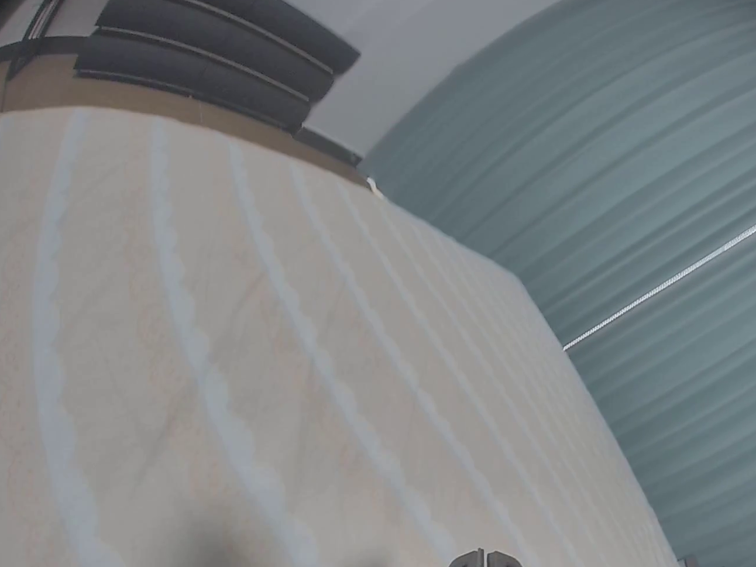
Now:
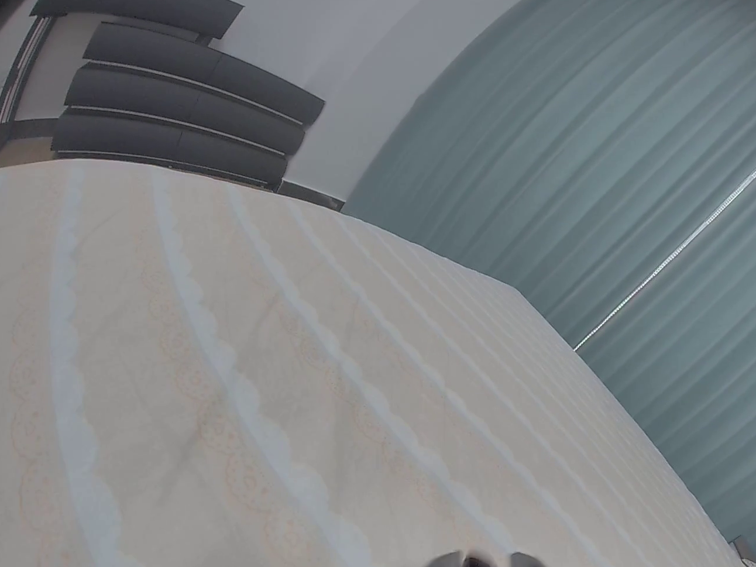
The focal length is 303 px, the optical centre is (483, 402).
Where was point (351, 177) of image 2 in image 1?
[374, 134]
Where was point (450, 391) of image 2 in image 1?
[422, 391]
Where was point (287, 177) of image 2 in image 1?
[307, 123]
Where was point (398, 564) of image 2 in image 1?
[341, 564]
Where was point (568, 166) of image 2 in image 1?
[593, 163]
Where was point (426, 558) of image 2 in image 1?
[368, 561]
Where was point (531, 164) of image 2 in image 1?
[556, 154]
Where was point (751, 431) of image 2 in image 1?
[721, 459]
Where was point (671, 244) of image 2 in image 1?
[680, 262]
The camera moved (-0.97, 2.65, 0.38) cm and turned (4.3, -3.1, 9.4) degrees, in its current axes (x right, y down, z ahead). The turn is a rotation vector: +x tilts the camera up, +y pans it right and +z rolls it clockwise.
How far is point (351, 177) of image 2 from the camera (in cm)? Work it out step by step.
In image 1: (374, 134)
Lens distortion: too large to triangulate
Depth by eye ≈ 150.2 cm
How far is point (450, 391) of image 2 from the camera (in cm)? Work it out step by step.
In image 1: (422, 391)
Lens distortion: small
With the camera's turn undone = (422, 391) rotated by (-4.3, 3.1, -9.4) degrees = (440, 422)
Parallax in y = 422 - 391 = 31 px
Pixels from centre = 422 - 402 = 20 px
Depth = (focal length · move down - pixels from centre · move ahead) / parallax = (303 · 2.65 - 20 · 0.38) / 31 = (802.95 - 7.6) / 31 = 795.35 / 31 = 25.7 cm
